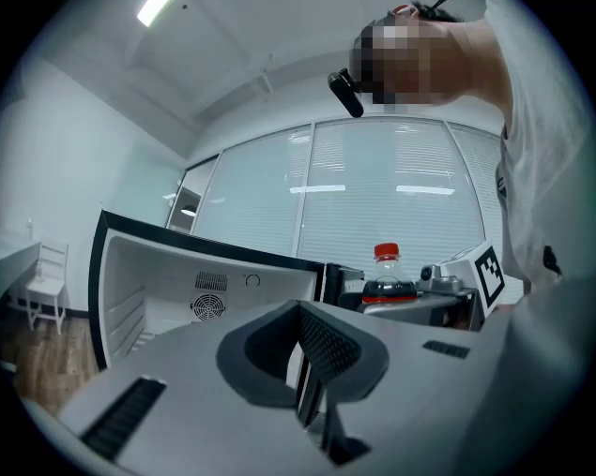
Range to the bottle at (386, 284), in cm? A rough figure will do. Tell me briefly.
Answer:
Maybe 13 cm.
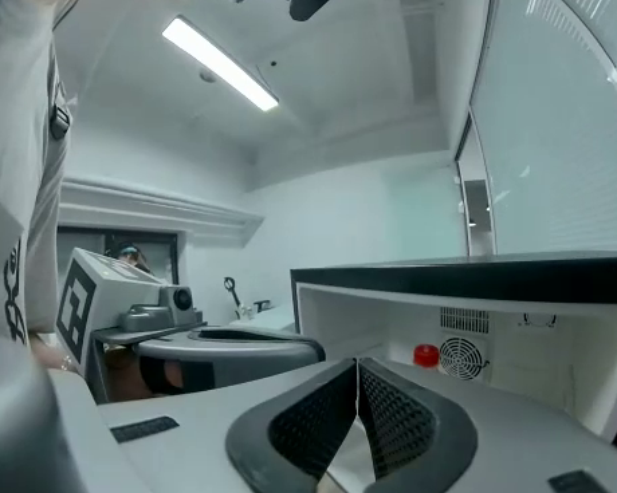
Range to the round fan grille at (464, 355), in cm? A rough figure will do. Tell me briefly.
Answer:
Maybe 24 cm.
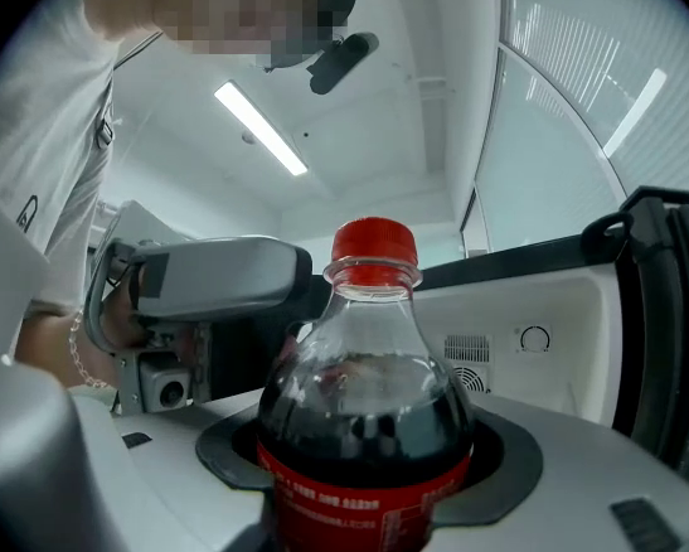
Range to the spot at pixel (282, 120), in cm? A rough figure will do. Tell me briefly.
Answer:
Maybe 182 cm.
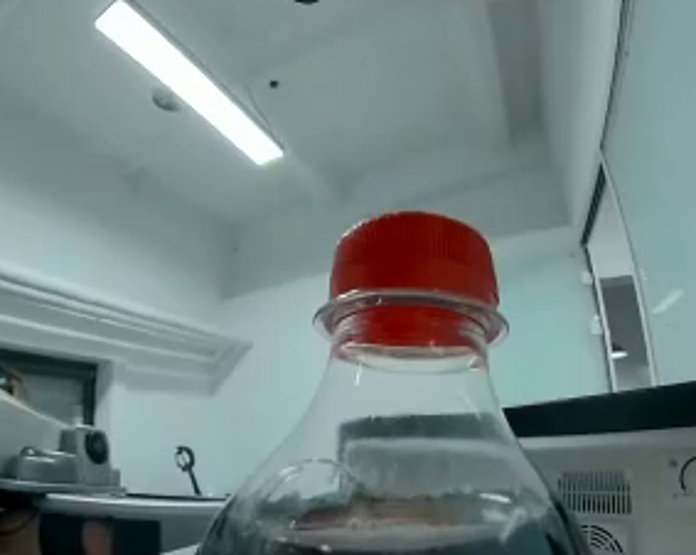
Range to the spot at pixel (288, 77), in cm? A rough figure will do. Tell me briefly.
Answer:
Maybe 230 cm.
